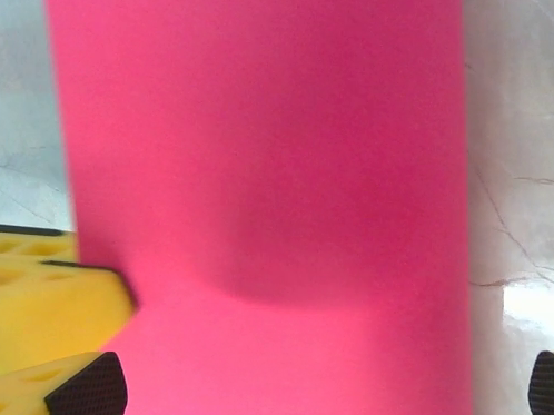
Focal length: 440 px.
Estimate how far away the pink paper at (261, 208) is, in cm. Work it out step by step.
Real size ≈ 11.5 cm
Endpoints: (74, 213), (465, 204)
Size in the image = √((465 − 74)² + (213 − 204)²) = 391 px
Distance from the camera = focal length × real size ÷ size in the image = 440 × 11.5 ÷ 391 = 12.9 cm
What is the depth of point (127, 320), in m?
0.127
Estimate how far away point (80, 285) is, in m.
0.115
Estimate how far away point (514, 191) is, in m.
0.115
